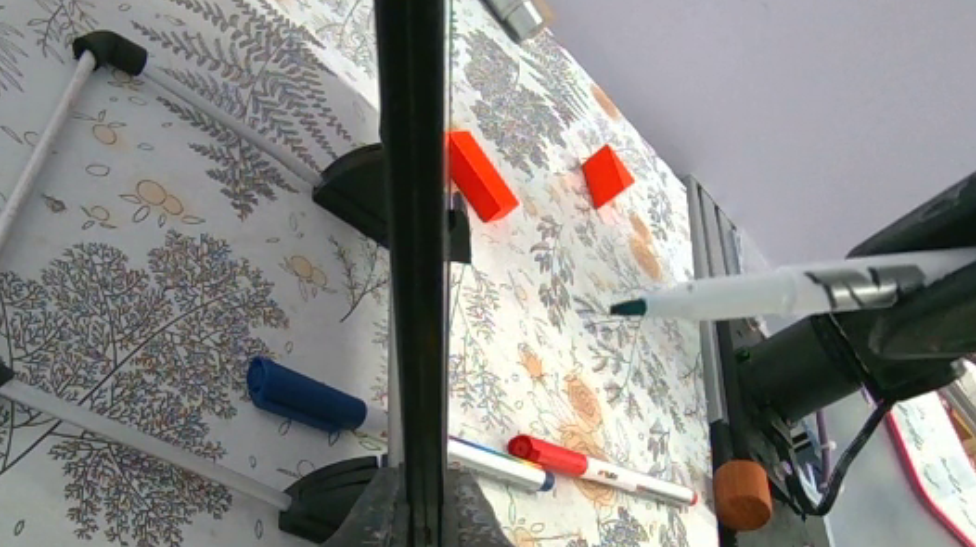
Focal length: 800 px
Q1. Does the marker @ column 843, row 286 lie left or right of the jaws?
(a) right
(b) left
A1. a

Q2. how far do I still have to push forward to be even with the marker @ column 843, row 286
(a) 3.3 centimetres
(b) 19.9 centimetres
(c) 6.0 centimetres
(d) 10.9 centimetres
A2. a

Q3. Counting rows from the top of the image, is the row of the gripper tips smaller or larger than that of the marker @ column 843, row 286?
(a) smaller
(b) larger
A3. b

